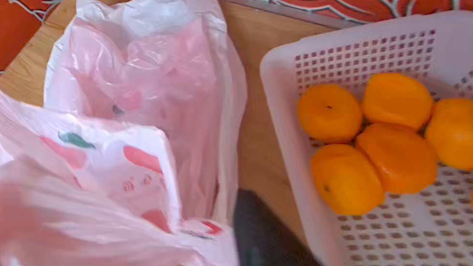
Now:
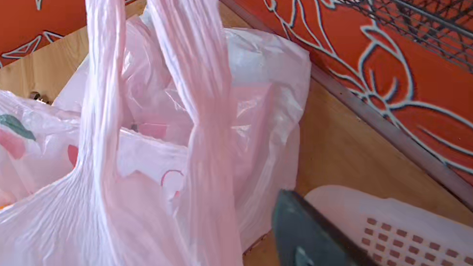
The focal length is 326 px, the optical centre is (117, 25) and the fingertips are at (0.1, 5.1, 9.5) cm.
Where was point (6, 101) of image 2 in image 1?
[65, 121]
